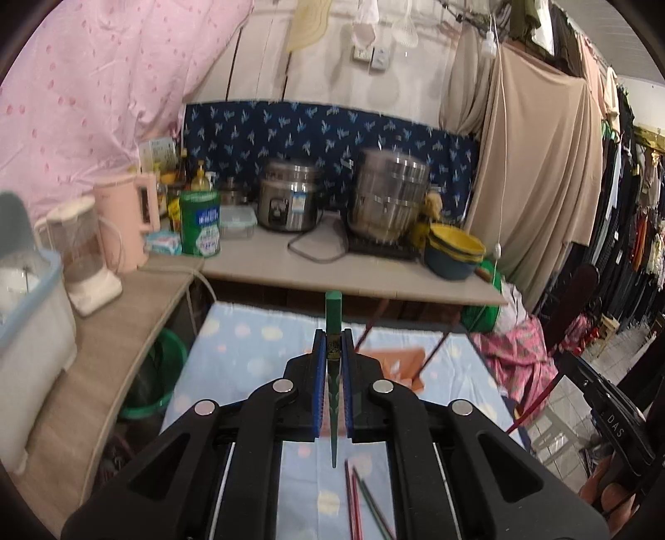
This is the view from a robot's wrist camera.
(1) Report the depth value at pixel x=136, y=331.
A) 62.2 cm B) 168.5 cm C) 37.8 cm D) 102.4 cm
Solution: C
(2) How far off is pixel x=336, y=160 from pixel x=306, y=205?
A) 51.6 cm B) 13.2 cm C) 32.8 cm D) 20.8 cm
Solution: C
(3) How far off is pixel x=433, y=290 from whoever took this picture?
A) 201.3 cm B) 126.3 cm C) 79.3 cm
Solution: C
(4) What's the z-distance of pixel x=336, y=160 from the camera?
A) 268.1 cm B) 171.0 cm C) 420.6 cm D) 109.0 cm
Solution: D
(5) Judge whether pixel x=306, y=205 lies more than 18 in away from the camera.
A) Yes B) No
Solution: A
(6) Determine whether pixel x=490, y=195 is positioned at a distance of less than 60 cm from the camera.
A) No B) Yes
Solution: A
